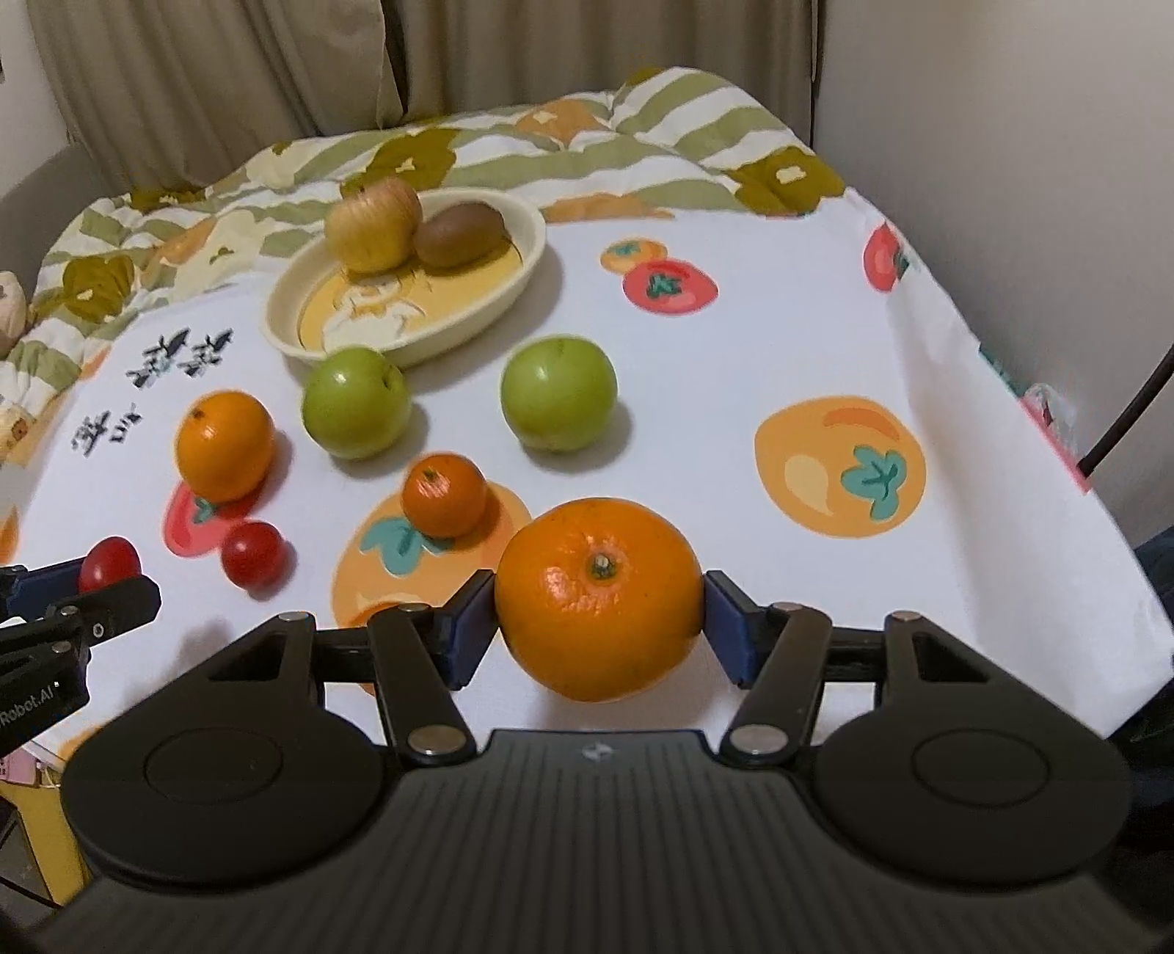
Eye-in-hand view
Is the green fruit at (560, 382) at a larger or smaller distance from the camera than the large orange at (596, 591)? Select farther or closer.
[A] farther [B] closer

A

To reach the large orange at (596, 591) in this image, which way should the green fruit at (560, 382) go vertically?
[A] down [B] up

A

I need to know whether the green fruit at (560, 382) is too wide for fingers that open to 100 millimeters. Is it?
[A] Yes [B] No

B

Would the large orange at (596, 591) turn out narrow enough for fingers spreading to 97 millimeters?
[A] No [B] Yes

B

